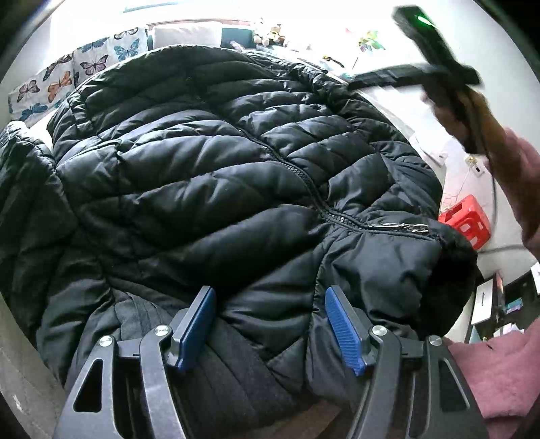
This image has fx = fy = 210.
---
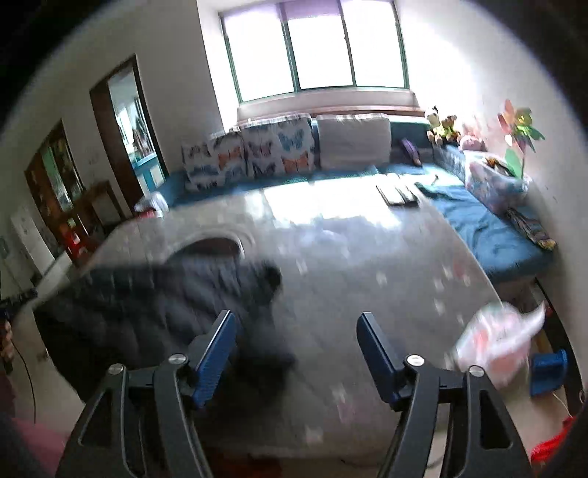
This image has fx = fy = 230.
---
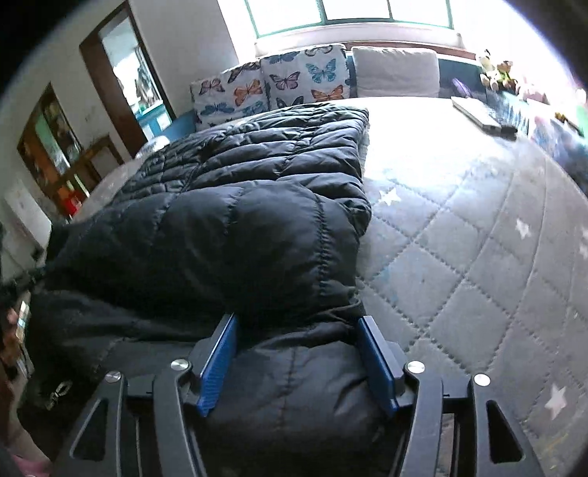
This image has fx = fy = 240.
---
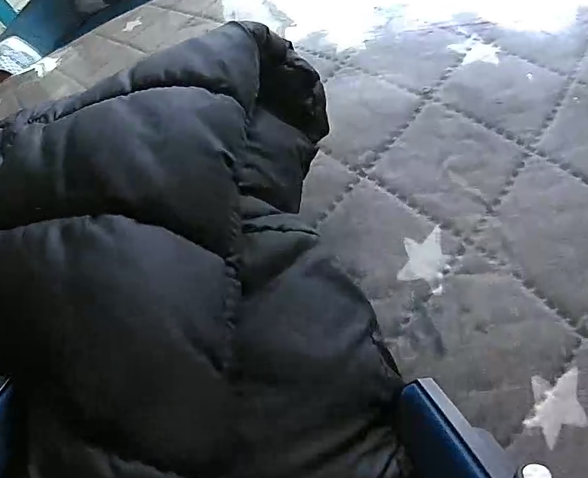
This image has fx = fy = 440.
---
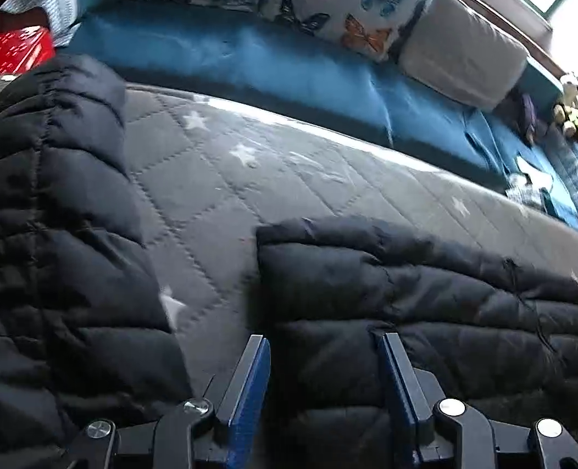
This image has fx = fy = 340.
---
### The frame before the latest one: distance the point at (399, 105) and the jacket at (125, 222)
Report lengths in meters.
0.154 m

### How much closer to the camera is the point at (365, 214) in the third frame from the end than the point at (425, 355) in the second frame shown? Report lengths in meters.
0.068 m

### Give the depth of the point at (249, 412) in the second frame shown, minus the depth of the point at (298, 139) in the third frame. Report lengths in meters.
-0.058 m

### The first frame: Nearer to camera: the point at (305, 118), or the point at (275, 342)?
the point at (275, 342)

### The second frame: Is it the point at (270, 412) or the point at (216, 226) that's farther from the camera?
the point at (216, 226)

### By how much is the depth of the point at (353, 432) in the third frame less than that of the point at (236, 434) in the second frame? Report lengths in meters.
0.124 m

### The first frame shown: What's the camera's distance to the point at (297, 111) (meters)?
0.257 m

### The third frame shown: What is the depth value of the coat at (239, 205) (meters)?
0.136 m

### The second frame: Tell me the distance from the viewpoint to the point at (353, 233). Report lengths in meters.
0.451 m

